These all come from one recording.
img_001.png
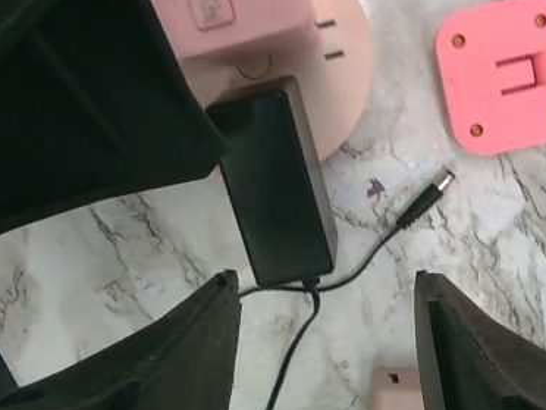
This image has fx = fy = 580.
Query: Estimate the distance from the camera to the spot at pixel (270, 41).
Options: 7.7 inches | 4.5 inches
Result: 7.7 inches
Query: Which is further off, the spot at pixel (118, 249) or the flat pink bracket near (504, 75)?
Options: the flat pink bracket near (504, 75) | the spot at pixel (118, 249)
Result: the spot at pixel (118, 249)
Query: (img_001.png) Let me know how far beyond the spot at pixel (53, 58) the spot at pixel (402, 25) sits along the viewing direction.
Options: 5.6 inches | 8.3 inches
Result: 5.6 inches
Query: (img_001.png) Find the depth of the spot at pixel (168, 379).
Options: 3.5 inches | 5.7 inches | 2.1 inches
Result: 3.5 inches
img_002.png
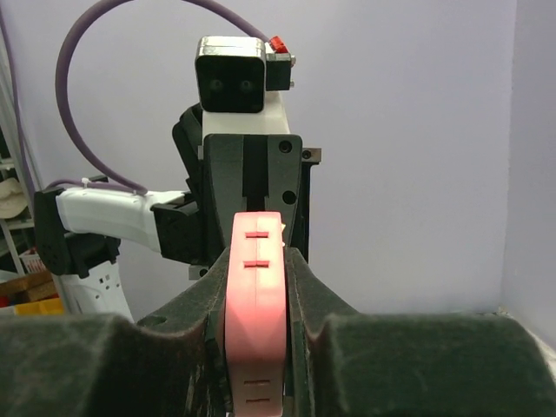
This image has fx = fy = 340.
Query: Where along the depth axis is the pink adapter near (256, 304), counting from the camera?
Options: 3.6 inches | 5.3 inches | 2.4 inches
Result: 3.6 inches
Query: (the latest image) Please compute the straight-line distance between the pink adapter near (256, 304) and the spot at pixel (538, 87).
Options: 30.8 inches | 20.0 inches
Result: 30.8 inches
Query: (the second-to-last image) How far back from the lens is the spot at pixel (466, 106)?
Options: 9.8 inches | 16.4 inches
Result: 9.8 inches
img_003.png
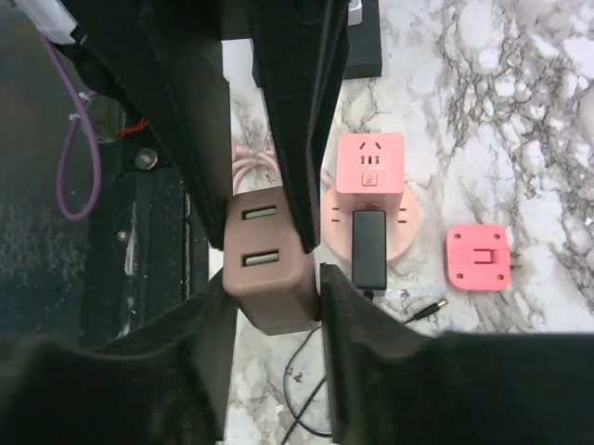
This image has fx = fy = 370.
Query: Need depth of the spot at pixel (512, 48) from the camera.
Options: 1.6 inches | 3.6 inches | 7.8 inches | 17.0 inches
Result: 17.0 inches
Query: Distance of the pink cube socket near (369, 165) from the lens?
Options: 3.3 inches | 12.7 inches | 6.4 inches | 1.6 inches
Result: 12.7 inches
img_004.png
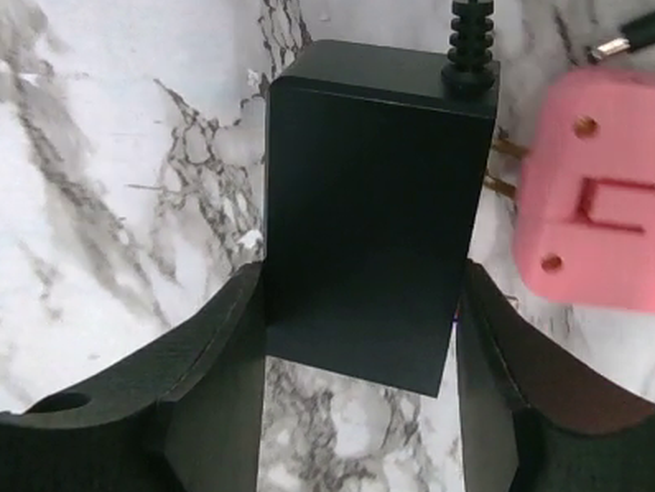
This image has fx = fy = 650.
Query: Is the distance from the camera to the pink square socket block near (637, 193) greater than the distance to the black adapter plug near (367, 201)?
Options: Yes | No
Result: Yes
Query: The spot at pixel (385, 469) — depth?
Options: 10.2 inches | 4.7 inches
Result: 10.2 inches
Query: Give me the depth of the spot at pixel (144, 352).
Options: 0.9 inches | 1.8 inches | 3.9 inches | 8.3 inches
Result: 3.9 inches
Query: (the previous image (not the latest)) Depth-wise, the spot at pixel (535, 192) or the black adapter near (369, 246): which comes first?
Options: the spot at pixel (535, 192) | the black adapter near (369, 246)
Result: the black adapter near (369, 246)
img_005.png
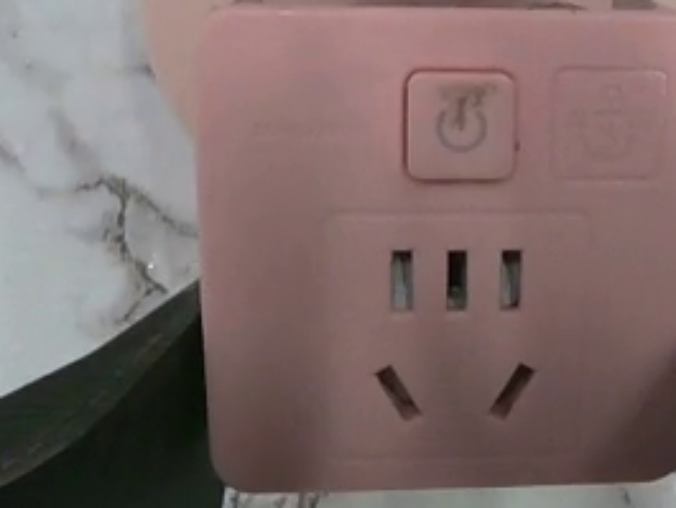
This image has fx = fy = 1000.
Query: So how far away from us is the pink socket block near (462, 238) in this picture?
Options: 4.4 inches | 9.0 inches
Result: 4.4 inches
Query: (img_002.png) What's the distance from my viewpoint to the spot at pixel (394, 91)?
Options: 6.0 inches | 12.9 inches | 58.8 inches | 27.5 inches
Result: 27.5 inches
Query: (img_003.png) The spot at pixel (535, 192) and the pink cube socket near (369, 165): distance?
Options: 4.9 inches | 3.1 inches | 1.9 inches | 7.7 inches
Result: 7.7 inches
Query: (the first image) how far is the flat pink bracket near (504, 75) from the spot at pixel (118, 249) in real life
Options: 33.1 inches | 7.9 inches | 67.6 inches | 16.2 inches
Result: 7.9 inches
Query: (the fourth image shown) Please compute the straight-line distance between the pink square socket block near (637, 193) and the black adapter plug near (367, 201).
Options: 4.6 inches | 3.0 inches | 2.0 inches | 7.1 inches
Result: 3.0 inches
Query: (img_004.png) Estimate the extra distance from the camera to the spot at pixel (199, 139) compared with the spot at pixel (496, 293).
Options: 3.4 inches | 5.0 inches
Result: 3.4 inches
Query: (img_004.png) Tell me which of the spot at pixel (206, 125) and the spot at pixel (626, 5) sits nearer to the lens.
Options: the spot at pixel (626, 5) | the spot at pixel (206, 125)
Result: the spot at pixel (626, 5)
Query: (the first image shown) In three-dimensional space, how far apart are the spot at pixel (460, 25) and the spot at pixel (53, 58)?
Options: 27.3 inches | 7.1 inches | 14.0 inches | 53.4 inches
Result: 7.1 inches
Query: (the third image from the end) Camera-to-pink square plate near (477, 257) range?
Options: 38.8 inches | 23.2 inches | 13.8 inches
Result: 13.8 inches
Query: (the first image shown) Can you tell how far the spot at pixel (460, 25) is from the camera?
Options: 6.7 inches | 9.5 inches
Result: 9.5 inches
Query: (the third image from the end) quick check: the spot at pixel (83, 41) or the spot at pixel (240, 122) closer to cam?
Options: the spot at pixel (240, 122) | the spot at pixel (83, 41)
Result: the spot at pixel (83, 41)
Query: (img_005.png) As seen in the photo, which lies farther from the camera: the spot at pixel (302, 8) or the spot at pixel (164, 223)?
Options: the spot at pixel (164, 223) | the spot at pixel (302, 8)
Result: the spot at pixel (164, 223)
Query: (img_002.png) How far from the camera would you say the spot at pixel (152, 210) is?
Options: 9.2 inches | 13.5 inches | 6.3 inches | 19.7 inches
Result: 13.5 inches
